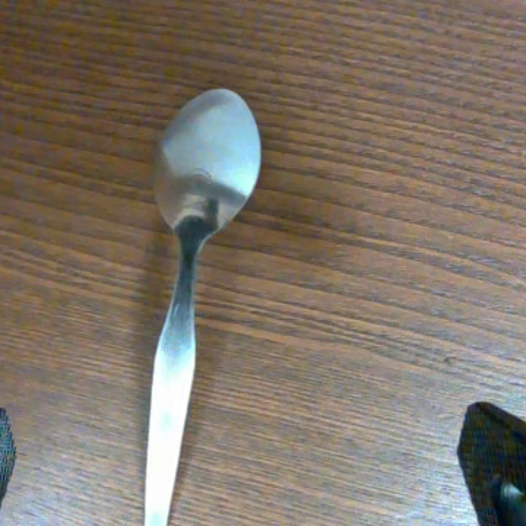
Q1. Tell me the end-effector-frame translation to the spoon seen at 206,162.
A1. 0.8 centimeters left, 4.1 centimeters up, 5.2 centimeters forward

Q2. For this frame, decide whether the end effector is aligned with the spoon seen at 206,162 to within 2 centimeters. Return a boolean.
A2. false

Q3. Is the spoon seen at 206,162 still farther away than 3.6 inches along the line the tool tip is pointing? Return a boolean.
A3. false

